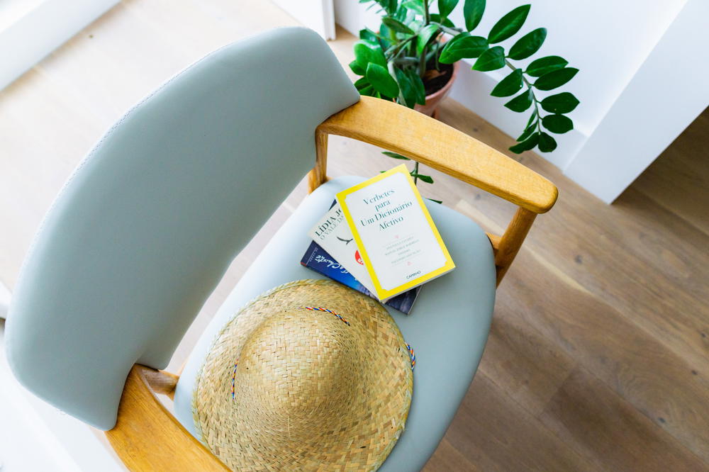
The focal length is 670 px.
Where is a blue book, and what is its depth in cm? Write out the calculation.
Location: (349, 281)
Edges: (303, 255), (412, 306)
Span in pixels = sqrt((412 - 303)**2 + (306 - 255)**2) = 120 px
Physical span ~ 22.1 cm
Distance from the camera = focal length * physical span / span in pixels = 670 * 22.1 / 120 = 123.4 cm
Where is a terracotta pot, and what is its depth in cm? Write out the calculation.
Location: (437, 96)
Edges: (424, 114), (459, 61)
Span in pixels = sqrt((459 - 424)**2 + (114 - 61)**2) = 64 px
Physical span ~ 16.9 cm
Distance from the camera = focal length * physical span / span in pixels = 670 * 16.9 / 64 = 176.9 cm
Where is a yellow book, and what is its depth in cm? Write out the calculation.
Location: (394, 232)
Edges: (370, 178), (418, 285)
Span in pixels = sqrt((418 - 370)**2 + (285 - 178)**2) = 117 px
Physical span ~ 21.5 cm
Distance from the camera = focal length * physical span / span in pixels = 670 * 21.5 / 117 = 123.1 cm
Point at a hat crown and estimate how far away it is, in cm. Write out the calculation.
Location: (300, 366)
Edges: (235, 376), (362, 359)
Span in pixels = sqrt((362 - 235)**2 + (376 - 359)**2) = 128 px
Physical span ~ 19.4 cm
Distance from the camera = focal length * physical span / span in pixels = 670 * 19.4 / 128 = 101.5 cm
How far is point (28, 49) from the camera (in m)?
2.135
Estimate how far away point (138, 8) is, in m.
2.269
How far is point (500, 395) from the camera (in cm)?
168.0
